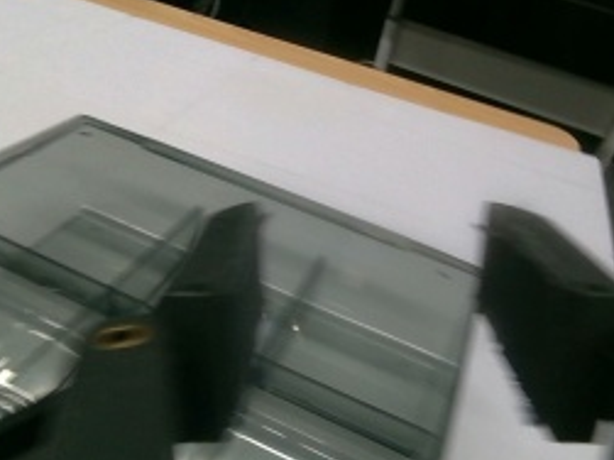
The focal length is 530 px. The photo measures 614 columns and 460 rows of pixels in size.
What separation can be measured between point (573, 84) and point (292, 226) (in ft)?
5.05

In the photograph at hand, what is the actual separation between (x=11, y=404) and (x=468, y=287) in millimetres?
202

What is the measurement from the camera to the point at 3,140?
0.965ft

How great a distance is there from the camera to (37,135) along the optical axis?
0.30 metres

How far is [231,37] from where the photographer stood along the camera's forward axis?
1.699ft

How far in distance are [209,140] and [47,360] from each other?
0.566 feet

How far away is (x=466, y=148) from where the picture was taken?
0.38 metres

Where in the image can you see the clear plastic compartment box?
(57, 255)

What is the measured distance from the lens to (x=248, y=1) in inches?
77.90

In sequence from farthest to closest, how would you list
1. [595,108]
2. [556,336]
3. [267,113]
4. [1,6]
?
[595,108]
[1,6]
[267,113]
[556,336]

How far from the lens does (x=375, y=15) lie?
1.63 metres

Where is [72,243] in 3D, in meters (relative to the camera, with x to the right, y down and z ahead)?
(-0.105, 0.006, 0.242)

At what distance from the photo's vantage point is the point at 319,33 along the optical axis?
5.625ft

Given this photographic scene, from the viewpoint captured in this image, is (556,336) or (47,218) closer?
(556,336)

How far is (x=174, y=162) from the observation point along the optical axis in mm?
307

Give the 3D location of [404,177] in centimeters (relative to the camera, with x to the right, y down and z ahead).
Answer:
(6.3, -3.4, 33.8)

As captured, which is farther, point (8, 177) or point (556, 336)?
point (8, 177)

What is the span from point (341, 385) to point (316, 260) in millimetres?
72
